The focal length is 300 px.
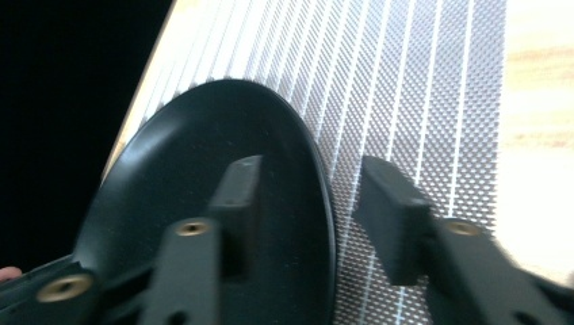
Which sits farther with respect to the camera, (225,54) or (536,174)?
(225,54)

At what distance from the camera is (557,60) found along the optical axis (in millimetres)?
96

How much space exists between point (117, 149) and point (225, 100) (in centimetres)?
18.0

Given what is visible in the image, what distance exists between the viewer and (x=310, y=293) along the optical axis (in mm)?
98

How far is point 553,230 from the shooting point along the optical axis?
84mm

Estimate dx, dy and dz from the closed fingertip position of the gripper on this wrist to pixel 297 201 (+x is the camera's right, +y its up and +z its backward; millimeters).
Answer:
(-4, -10, -9)

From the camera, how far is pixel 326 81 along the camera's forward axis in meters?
0.152

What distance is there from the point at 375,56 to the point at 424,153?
0.056 meters

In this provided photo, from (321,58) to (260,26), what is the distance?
0.070 m

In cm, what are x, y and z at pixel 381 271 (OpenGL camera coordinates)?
(3.5, -4.0, -10.7)

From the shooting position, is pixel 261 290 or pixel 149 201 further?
pixel 149 201

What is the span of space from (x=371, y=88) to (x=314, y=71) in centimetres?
3.8

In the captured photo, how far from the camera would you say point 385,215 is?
0.243 feet

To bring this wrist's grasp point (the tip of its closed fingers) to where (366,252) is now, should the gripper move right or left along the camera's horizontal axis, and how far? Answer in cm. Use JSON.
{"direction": "right", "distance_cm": 2.2}

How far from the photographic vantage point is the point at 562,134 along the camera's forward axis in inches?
3.52

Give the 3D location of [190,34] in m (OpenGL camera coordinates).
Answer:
(-0.088, 0.117, -0.268)

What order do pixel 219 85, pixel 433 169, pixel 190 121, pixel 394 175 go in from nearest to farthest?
pixel 394 175
pixel 433 169
pixel 219 85
pixel 190 121

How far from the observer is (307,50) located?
168 mm

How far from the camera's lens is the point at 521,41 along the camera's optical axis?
0.104 meters

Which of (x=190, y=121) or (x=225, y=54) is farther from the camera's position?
(x=225, y=54)

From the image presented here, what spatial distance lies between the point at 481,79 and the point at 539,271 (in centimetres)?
6.7

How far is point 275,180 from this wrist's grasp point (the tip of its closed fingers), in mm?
30

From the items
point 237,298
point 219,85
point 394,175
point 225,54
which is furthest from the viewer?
point 225,54

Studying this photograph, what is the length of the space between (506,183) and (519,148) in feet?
0.040

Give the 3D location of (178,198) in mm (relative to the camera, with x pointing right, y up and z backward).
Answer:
(-72, -24, -197)

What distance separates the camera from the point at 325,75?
15.4 centimetres

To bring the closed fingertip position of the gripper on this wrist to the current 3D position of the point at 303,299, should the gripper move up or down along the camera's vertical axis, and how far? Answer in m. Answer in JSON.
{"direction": "down", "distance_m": 0.040}
